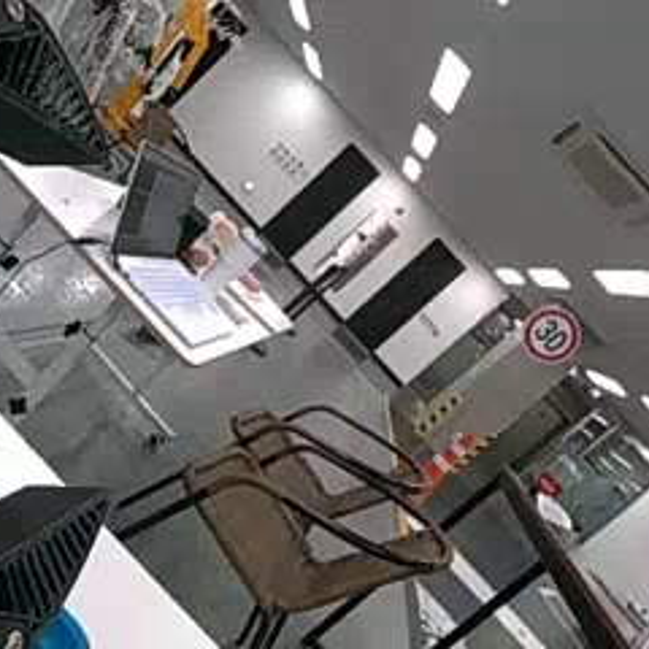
1. Before I do anything, I need to know how wide the round red-rimmed sign is. Answer in m.
0.44 m.
